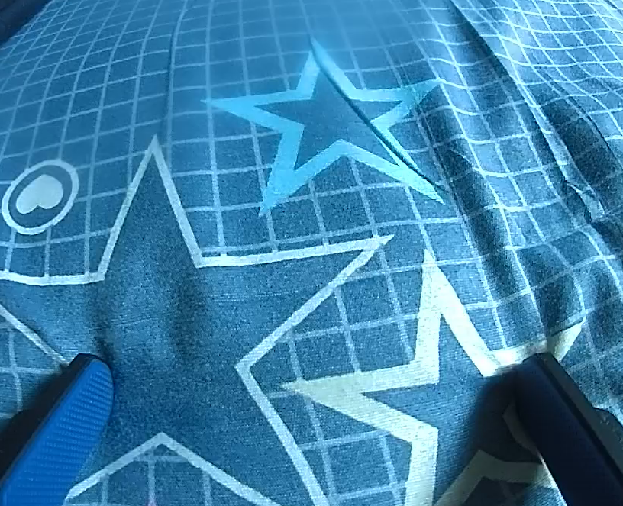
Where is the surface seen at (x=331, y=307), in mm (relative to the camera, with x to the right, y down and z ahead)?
(5, 12, 105)

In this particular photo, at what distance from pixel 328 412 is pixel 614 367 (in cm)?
6.7

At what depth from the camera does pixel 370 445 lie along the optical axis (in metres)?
0.089

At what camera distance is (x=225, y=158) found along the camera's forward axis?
0.418 feet

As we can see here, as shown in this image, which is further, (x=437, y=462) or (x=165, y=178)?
(x=165, y=178)

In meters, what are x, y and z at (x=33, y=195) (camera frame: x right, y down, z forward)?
(-0.083, -0.017, 0.122)

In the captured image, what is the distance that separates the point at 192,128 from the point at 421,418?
101 mm

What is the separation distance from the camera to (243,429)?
0.300ft

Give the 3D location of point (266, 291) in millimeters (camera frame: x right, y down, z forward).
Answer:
(-10, 9, 108)

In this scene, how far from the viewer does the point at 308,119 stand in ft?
0.444

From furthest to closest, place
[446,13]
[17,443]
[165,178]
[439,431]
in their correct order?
[446,13]
[165,178]
[439,431]
[17,443]

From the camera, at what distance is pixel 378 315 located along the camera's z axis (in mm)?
104

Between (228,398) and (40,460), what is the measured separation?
0.136 ft

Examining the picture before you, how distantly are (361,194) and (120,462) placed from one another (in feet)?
0.285

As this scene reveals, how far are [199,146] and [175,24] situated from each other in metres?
0.077

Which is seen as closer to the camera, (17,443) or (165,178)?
(17,443)

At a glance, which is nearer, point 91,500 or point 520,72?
point 91,500

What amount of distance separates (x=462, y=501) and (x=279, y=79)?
130 mm

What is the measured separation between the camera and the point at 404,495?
8.4 cm

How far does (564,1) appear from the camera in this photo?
0.186m

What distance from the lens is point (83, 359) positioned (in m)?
0.095

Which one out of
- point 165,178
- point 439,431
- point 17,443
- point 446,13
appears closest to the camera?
point 17,443

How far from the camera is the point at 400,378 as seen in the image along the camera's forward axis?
96 mm
